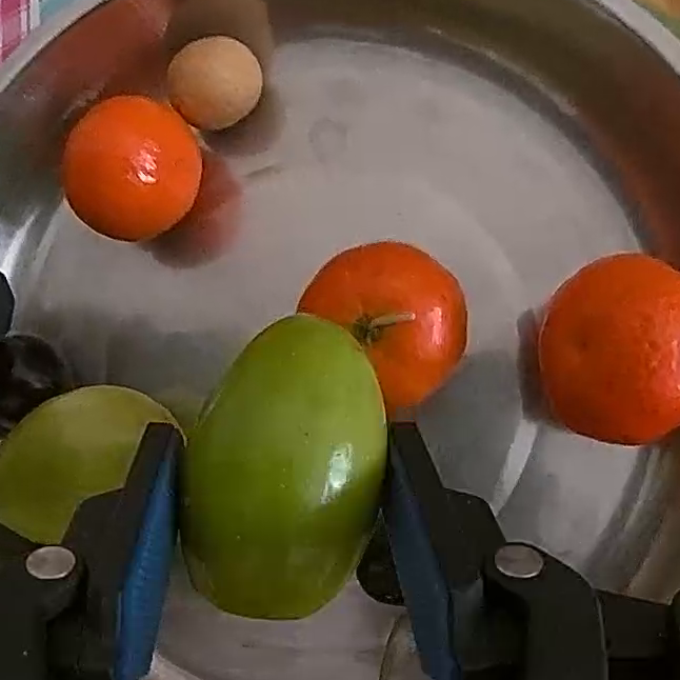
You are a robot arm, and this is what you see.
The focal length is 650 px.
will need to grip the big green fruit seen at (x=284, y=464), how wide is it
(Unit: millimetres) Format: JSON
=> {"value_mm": 35}
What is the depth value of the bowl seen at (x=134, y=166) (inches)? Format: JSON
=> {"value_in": 5.9}
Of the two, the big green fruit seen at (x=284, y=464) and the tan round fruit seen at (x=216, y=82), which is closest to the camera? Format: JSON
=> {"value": "big green fruit"}
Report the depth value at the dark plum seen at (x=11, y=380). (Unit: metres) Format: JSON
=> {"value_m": 0.160}
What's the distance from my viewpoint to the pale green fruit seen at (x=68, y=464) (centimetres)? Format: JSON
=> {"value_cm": 13.7}
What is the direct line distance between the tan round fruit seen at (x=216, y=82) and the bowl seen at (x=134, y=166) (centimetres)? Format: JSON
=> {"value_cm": 3.1}
